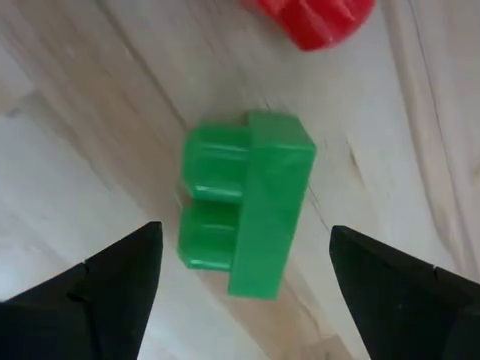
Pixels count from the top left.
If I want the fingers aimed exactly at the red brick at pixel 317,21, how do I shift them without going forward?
Right 15 mm, up 65 mm

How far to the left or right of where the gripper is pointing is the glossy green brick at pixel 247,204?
Left 1 mm

